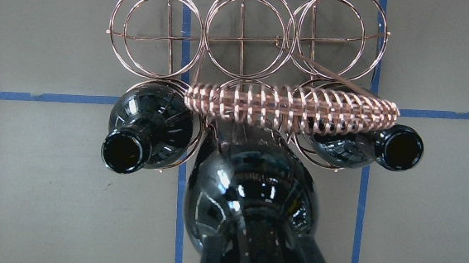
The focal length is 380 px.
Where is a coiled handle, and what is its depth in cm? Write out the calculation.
Pixel: (294, 106)
Endpoints: (187, 107), (398, 112)
Span in pixels = √((398 − 187)² + (112 − 107)²) = 211 px
Real span ≈ 9.3 cm
Distance = focal length × real span / span in pixels = 380 × 9.3 / 211 = 16.7 cm
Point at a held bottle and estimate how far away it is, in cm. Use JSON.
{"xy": [249, 201], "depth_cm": 17.4}
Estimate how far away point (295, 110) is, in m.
0.155
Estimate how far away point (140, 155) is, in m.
0.227
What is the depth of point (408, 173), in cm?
50.4
